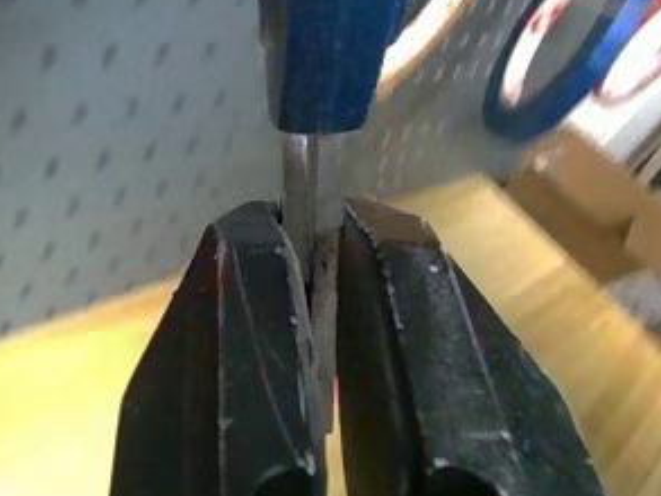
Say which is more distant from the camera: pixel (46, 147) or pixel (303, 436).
pixel (46, 147)

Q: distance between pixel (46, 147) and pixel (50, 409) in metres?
0.110

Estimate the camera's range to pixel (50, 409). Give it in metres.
0.347

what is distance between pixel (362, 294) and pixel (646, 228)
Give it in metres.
1.256

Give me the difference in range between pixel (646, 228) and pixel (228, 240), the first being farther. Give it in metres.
1.180

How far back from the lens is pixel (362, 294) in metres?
0.087

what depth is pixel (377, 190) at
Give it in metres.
0.595

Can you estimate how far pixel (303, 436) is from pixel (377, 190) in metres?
0.531

